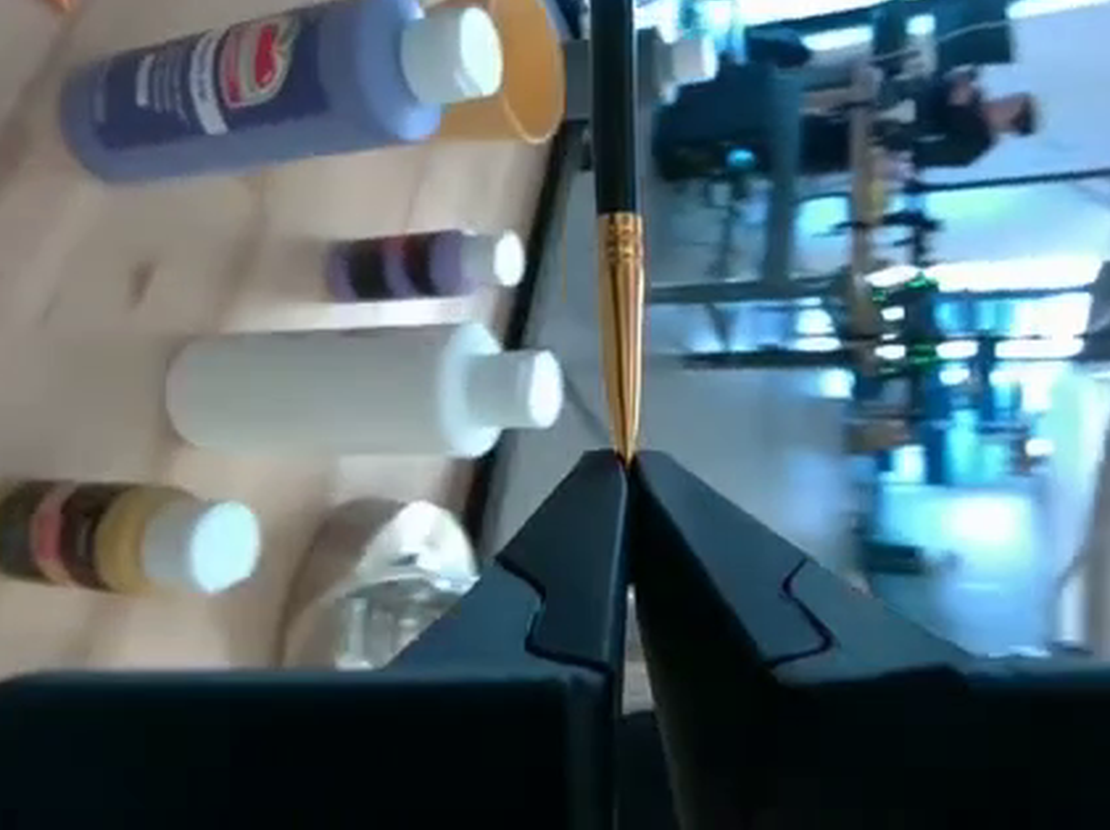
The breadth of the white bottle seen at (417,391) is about 45 mm.
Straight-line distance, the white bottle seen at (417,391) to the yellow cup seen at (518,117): 208 mm.
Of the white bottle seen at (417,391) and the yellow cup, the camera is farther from the yellow cup.
